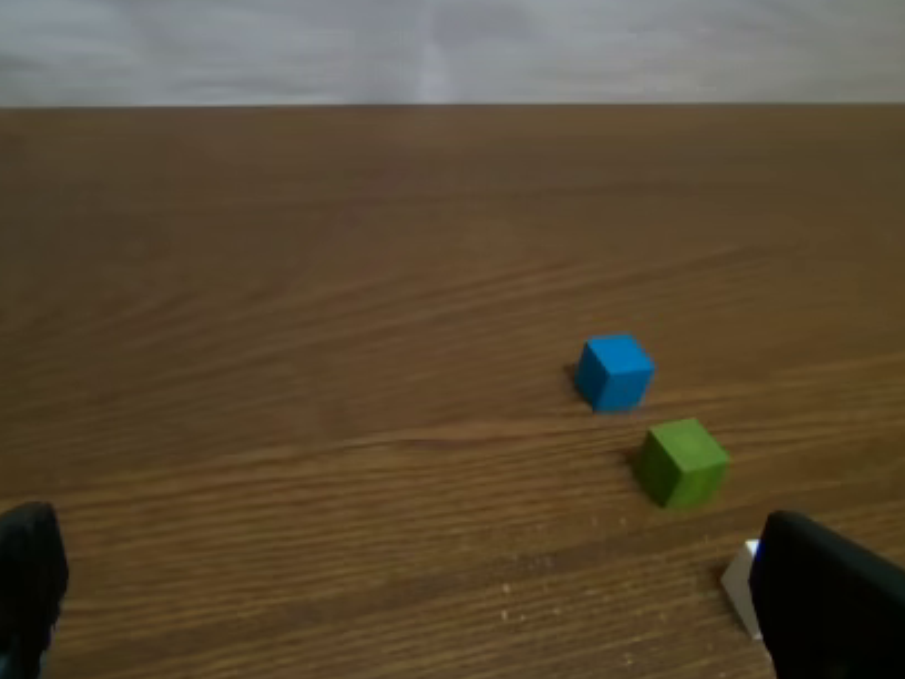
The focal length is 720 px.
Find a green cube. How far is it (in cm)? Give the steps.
Pixel: (684, 460)
Edge pixels: (647, 432), (712, 497)
Apparent size = √((712 − 647)² + (497 − 432)²) = 92 px
Actual size ≈ 4.1 cm
Distance = focal length × actual size / apparent size = 720 × 4.1 / 92 = 32.1 cm
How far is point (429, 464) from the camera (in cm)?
32.5
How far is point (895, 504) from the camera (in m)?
0.336
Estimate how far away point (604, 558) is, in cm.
29.4
